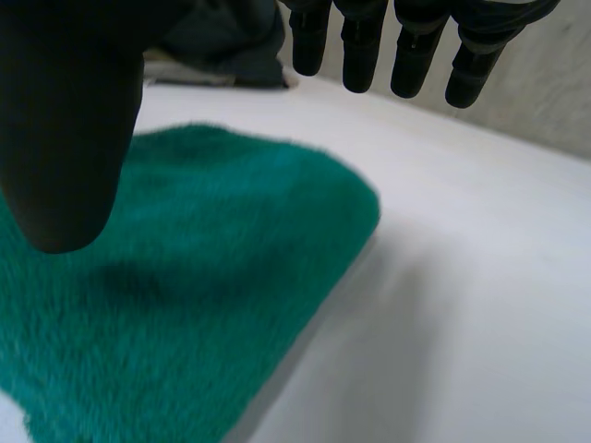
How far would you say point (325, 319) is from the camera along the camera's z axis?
187 mm

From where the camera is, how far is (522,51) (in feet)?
1.688

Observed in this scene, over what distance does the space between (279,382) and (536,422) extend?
0.112 meters

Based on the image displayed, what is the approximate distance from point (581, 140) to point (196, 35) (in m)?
0.549

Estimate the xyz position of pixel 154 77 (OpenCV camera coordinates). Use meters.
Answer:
(-0.190, -0.194, 0.500)

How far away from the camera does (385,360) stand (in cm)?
17.1

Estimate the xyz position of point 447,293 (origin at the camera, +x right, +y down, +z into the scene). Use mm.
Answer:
(92, 45, 216)

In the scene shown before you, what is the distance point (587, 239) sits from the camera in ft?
0.983

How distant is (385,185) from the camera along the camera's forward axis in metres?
0.331

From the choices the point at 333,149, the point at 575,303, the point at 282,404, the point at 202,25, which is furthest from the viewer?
the point at 202,25

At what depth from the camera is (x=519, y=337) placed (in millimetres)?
194

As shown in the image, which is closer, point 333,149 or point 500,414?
point 500,414

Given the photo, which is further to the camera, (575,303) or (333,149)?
(333,149)

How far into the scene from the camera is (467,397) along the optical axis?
16.1 cm

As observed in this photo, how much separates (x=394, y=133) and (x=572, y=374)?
0.351m

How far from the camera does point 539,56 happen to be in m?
0.503

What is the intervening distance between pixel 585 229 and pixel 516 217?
62mm
